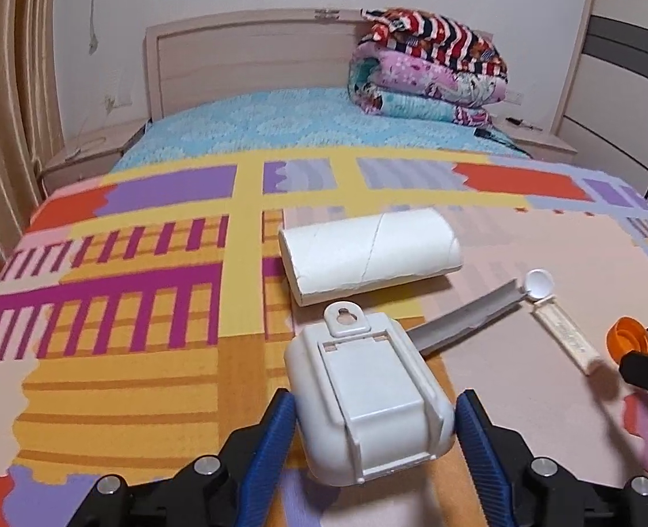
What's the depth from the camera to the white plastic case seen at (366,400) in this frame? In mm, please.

103

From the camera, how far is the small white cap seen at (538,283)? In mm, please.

199

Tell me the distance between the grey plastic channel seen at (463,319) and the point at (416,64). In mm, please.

1392

